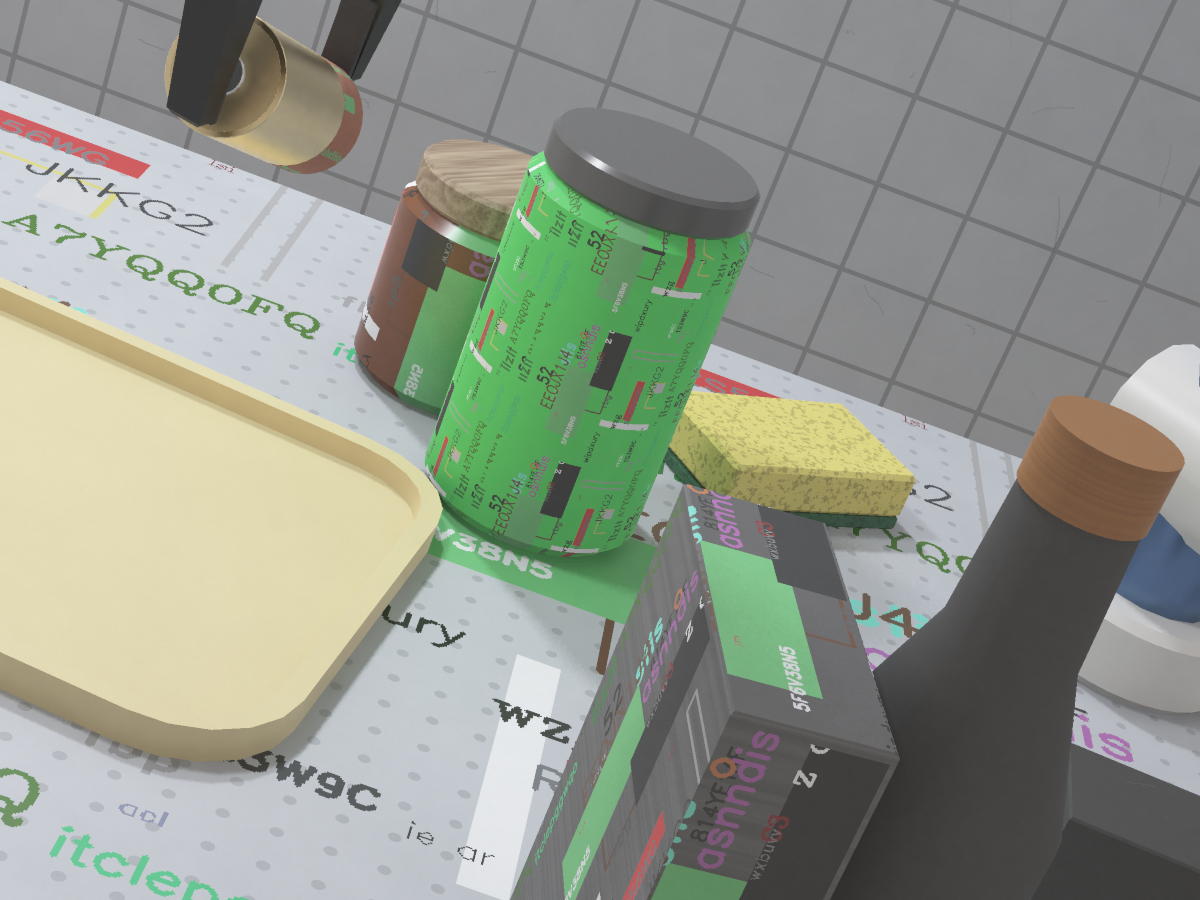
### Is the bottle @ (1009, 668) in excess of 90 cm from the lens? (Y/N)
N

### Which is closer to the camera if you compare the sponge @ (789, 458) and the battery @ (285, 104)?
battery

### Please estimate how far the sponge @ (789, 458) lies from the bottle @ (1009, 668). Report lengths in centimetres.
44.4

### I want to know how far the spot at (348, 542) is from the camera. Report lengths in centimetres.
76.1

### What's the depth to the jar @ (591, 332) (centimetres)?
76.2

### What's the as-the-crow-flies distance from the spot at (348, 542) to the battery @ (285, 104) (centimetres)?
34.6

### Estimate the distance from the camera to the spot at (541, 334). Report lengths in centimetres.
76.8

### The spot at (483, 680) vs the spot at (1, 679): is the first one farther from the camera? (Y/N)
Y

